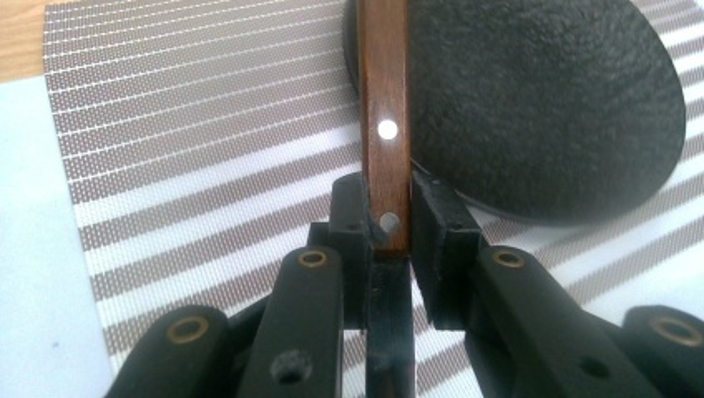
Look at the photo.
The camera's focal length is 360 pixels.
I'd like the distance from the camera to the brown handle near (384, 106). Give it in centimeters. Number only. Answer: 10.0
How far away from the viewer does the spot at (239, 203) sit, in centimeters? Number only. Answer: 17.5
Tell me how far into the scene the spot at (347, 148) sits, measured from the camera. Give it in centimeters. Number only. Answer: 19.5
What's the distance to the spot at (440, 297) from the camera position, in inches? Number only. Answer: 3.1
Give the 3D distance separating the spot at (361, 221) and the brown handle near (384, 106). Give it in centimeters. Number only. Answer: 3.8
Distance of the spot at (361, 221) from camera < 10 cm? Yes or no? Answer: yes
